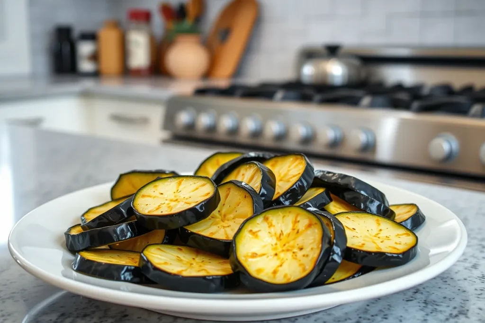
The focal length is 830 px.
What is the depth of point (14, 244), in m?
0.531
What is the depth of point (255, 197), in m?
0.535
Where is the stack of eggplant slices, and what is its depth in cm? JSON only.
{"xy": [242, 227], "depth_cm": 51.4}
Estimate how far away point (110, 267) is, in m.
0.509
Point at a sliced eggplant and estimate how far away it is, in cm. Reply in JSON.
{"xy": [280, 248], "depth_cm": 50.9}
